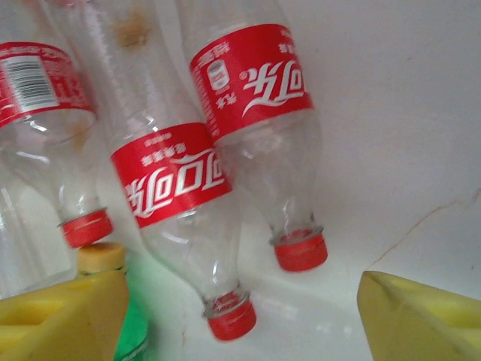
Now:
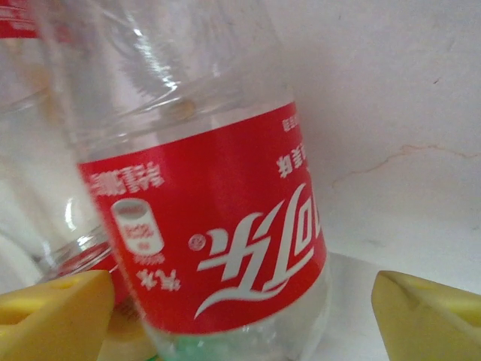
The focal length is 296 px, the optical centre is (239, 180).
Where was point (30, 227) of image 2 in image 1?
[53, 213]
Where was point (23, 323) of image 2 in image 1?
on the gripper
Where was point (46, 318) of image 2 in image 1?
on the gripper
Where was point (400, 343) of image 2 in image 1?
on the gripper
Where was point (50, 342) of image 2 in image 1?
on the gripper
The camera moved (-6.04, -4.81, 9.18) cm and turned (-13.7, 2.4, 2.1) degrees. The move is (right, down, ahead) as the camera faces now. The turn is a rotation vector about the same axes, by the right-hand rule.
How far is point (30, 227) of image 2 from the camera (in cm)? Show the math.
Match in image 1: (53, 213)
Lens distortion: small
Corrected for the turn = (53, 213) rotated by (13.7, -2.4, -2.1) degrees = (35, 149)
Shift in y = 149 - 227 = -78 px
Pixels from centre = 149 - 180 = -31 px
Depth = (focal length * move down - pixels from centre * move ahead) / shift = (296 * (-4.81) - (-31) * 9.18) / (-78) = (-1423.76 - (-284.58)) / (-78) = -1139.18 / (-78) = 14.6 cm
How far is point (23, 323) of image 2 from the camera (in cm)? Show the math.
Match in image 1: it moves with the camera, so can't triangulate
Depth ≈ 6.1 cm
